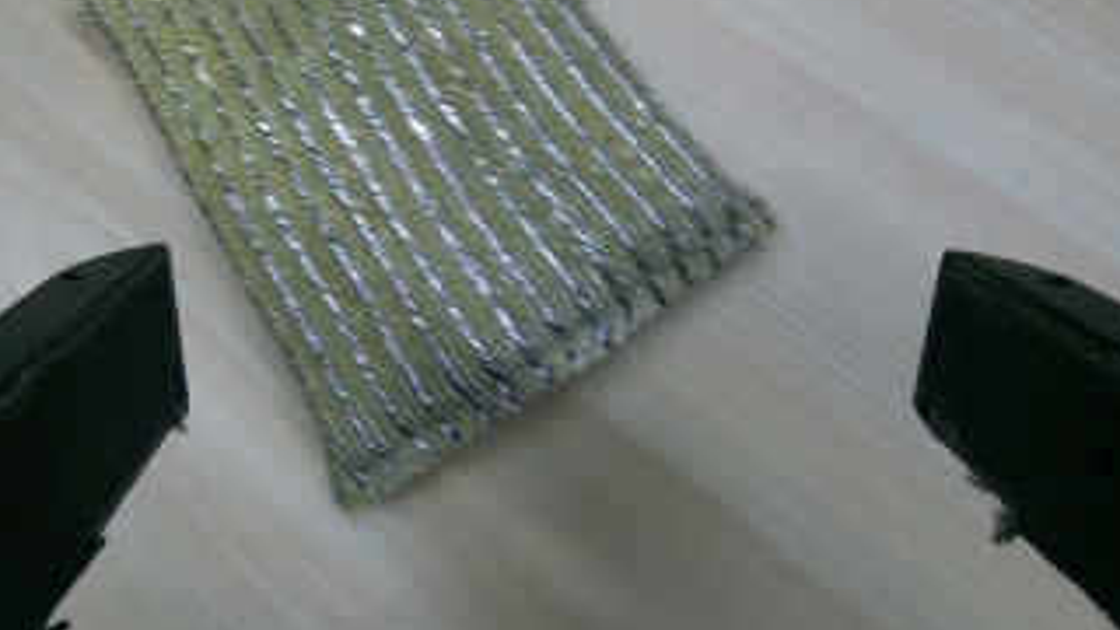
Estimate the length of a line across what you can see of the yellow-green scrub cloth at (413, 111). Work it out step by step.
Physical span ~ 8.9 cm
Edge pixels: (222, 236), (580, 3)
Span in the image = sqrt((580 - 222)**2 + (236 - 3)**2) = 427 px
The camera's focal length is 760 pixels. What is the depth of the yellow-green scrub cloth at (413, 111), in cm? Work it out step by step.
Distance = focal length * physical span / span in the image = 760 * 8.9 / 427 = 15.8 cm
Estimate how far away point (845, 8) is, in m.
0.162
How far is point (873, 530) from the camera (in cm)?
13.8
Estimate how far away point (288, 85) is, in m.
0.161
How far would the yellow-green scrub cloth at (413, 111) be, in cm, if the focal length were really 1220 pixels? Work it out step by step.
Distance = focal length * physical span / span in the image = 1220 * 8.9 / 427 = 25.4 cm
